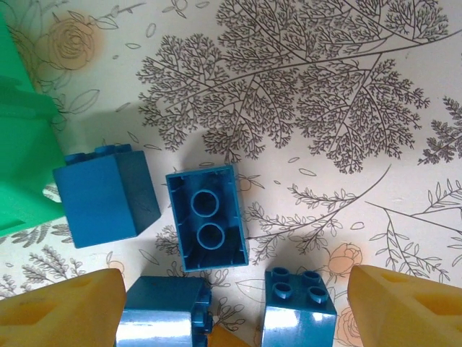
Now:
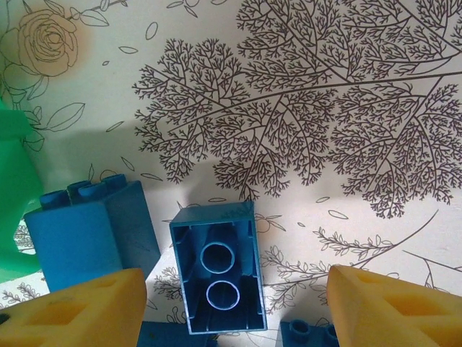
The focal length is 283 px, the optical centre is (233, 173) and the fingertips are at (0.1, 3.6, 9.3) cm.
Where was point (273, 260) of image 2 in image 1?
[256, 215]
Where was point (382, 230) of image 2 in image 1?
[346, 184]
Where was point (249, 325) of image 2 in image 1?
[233, 262]
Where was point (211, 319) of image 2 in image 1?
[202, 260]
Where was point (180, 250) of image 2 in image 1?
[175, 198]
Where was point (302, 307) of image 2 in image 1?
[283, 257]
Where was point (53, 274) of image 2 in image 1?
[75, 219]
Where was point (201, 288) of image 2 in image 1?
[194, 235]
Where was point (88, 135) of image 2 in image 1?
[101, 115]
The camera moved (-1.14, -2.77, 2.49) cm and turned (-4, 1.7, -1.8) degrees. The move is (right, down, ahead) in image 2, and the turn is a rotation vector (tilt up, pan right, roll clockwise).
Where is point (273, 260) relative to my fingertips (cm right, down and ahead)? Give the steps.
In image 1: (256, 215)
Lens distortion: small
With the camera's turn undone = (256, 215) rotated by (4, -1.7, 1.8) degrees = (246, 195)
Shift in y = 195 − 260 = -65 px
Pixels from centre = 195 − 173 = 22 px
Depth = (focal length × move down − pixels from centre × move ahead) / shift = (283 × (-2.77) − 22 × 2.49) / (-65) = (-783.91 − 54.78) / (-65) = -838.69 / (-65) = 12.9 cm
Right of the camera = (x − centre x) × depth / focal length = (273 − 233) × 12.9 / 283 = 1.8 cm
Down from the camera = (y − centre y) × depth / focal length = (260 − 173) × 12.9 / 283 = 4.0 cm
Offset = (right, down, depth) − fingertips = (1.8, 4.0, 12.9) − (0.1, 3.6, 9.3) = (1.7, 0.4, 3.6) cm
If I closed now, would that point be between the fingertips? no
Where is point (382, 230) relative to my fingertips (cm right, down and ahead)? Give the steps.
In image 1: (346, 184)
Lens distortion: small
With the camera's turn undone = (346, 184) rotated by (4, -1.7, 1.8) degrees = (336, 168)
Shift in y = 168 − 230 = -62 px
Pixels from centre = 168 − 173 = -5 px
Depth = (focal length × move down − pixels from centre × move ahead) / shift = (283 × (-2.77) − (-5) × 2.49) / (-62) = (-783.91 − (-12.45)) / (-62) = -771.46 / (-62) = 12.4 cm
Right of the camera = (x − centre x) × depth / focal length = (382 − 233) × 12.4 / 283 = 6.5 cm
Down from the camera = (y − centre y) × depth / focal length = (230 − 173) × 12.4 / 283 = 2.5 cm
Offset = (right, down, depth) − fingertips = (6.5, 2.5, 12.4) − (0.1, 3.6, 9.3) = (6.4, -1.1, 3.1) cm
If I closed now, would that point be between the fingertips? no
